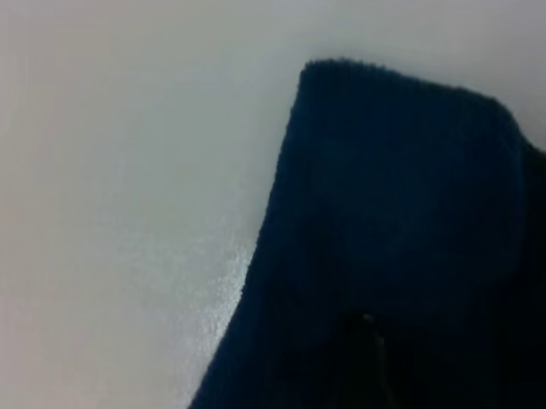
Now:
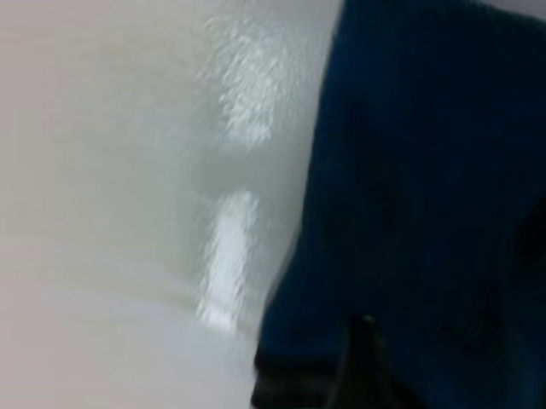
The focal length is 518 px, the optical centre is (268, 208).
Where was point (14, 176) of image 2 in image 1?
[82, 185]
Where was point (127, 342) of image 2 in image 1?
out of view
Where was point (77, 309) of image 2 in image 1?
[95, 363]
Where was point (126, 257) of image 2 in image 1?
[174, 303]
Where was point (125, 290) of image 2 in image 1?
[161, 347]
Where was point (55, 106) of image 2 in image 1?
[150, 117]
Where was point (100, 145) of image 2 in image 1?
[184, 166]
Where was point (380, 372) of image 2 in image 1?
on the gripper
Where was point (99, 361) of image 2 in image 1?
out of view
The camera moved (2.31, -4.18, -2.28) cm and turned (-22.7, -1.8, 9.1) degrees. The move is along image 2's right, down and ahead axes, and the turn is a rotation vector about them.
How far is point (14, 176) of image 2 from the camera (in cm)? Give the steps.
Same point in image 1: (82, 185)
Lens distortion: small
Without the rotation = (82, 185) rotated by (22.7, 1.8, -9.1) degrees = (66, -1)
Parallax in y = -1 - 176 = -177 px
Pixels from centre = -1 - 208 = -209 px
Depth = (focal length * move down - pixels from centre * move ahead) / parallax = (518 * (-4.18) - (-209) * (-2.28)) / (-177) = (-2165.24 - 476.52) / (-177) = -2641.76 / (-177) = 14.9 cm
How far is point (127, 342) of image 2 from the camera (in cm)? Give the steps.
Same point in image 1: out of view, so can't triangulate
Depth: about 17.3 cm
